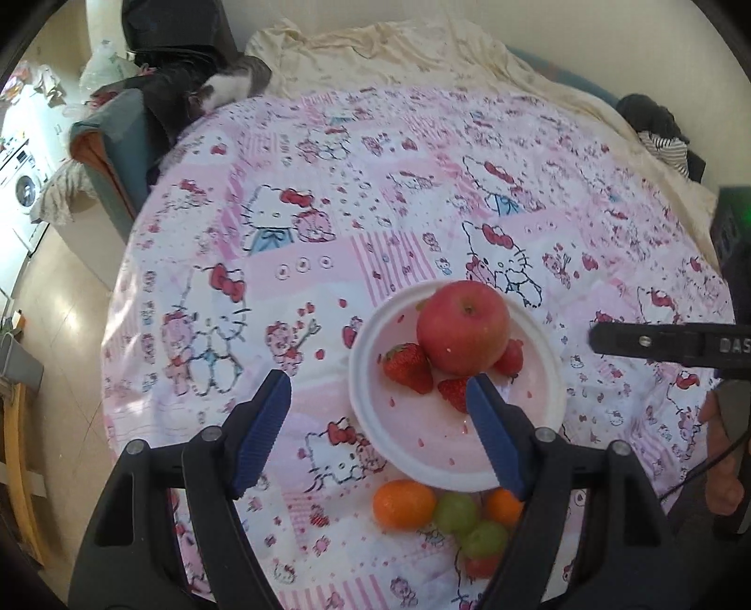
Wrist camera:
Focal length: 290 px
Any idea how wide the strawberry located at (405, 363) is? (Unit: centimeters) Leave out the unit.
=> 4
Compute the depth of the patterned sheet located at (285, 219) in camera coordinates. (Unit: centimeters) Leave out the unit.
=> 33
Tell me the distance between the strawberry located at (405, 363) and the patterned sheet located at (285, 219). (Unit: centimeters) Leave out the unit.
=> 22
